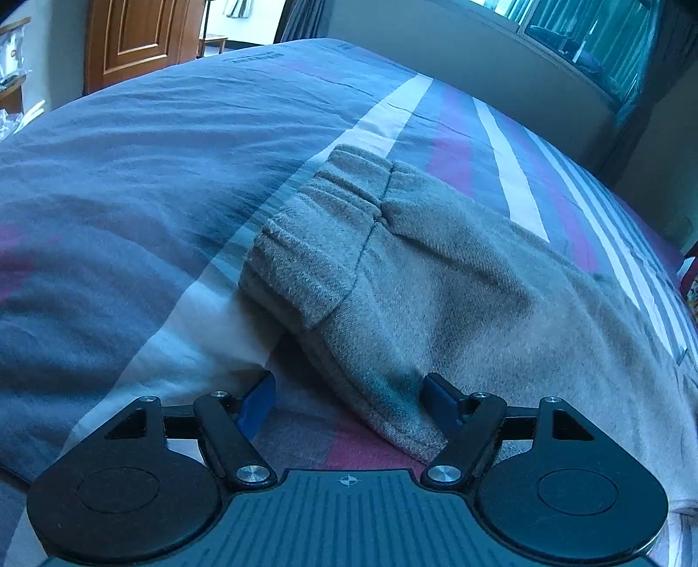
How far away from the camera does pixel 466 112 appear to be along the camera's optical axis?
630 mm

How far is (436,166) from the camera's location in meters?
0.33

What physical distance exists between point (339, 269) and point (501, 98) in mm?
1753

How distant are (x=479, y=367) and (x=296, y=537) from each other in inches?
5.34

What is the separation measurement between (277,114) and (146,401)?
315 millimetres

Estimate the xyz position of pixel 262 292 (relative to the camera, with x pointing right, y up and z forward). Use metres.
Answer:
(-0.039, 0.006, 0.140)

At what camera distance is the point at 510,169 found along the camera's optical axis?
1.425ft

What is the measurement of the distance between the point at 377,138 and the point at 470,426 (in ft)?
1.08

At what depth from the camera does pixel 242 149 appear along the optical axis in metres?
0.23

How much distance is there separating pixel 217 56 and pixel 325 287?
56.4 cm

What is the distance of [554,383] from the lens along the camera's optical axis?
16.7 cm

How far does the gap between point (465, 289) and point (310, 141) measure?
204mm

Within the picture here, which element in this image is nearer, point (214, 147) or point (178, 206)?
point (178, 206)

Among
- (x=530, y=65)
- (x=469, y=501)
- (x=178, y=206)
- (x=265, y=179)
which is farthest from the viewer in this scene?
(x=530, y=65)

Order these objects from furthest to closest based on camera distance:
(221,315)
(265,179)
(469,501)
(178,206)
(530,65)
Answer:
(530,65), (265,179), (178,206), (221,315), (469,501)

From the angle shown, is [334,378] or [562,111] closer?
[334,378]

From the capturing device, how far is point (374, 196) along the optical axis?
17.4 cm

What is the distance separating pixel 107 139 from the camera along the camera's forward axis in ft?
0.64

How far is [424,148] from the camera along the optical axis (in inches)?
14.00

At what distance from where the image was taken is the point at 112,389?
4.16 inches

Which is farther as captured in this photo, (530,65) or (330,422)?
(530,65)

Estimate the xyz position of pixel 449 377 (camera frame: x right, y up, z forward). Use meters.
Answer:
(0.048, -0.036, 0.152)

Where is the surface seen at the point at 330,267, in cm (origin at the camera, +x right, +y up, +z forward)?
(-0.9, 1.5, 13.2)
